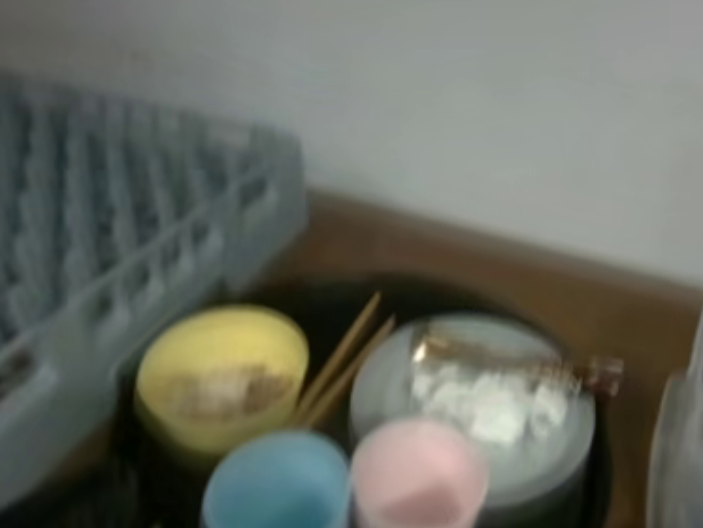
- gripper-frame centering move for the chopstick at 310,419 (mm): 90 to the left; 231 down
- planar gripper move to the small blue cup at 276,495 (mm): 88 to the left; 199 down
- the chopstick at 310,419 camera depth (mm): 471
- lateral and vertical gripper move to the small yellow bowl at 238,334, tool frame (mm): 154 to the left; 187 down
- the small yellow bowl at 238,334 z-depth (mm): 500
